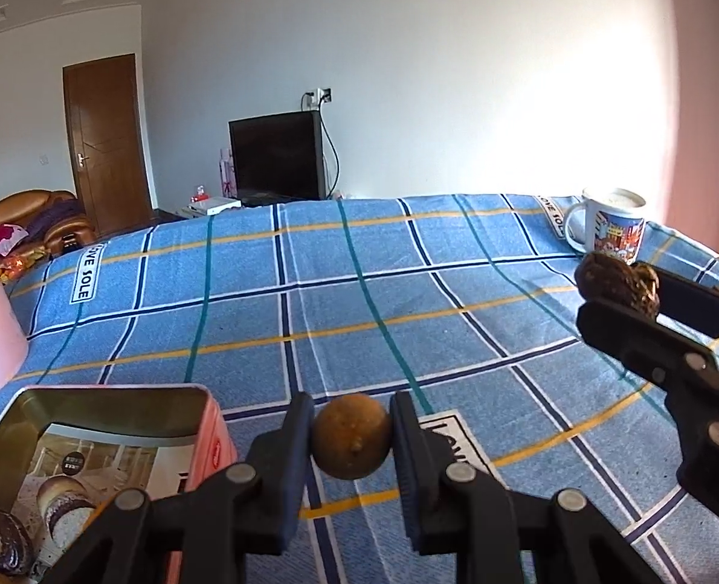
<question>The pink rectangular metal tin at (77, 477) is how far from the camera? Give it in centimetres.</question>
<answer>Roughly 15.2 centimetres.</answer>
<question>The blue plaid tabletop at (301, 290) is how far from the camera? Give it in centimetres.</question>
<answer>Roughly 35.3 centimetres.</answer>
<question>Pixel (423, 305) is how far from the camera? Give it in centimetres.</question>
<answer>Roughly 33.2 centimetres.</answer>
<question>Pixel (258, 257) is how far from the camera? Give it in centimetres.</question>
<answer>Roughly 37.8 centimetres.</answer>
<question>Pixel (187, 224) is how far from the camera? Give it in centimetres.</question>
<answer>Roughly 39.5 centimetres.</answer>
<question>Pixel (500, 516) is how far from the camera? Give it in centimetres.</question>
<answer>Roughly 6.0 centimetres.</answer>
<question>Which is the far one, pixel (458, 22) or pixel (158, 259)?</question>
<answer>It's pixel (458, 22).</answer>
